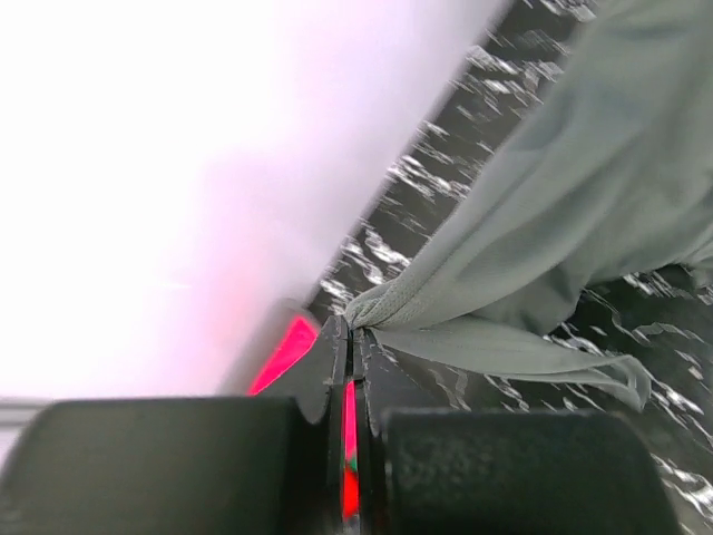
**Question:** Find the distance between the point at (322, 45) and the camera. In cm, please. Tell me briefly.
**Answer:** About 55.5 cm from the camera.

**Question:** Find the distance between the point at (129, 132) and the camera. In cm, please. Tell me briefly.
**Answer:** About 47.3 cm from the camera.

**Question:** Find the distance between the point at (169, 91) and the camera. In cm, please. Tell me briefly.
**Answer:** About 47.6 cm from the camera.

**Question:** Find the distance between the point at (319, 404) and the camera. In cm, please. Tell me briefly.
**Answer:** About 7.5 cm from the camera.

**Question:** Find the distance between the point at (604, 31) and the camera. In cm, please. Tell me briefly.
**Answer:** About 23.2 cm from the camera.

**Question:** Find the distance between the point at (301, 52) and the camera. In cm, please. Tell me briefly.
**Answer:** About 54.3 cm from the camera.

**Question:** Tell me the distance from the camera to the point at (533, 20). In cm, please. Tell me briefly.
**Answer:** It's about 66.1 cm away.

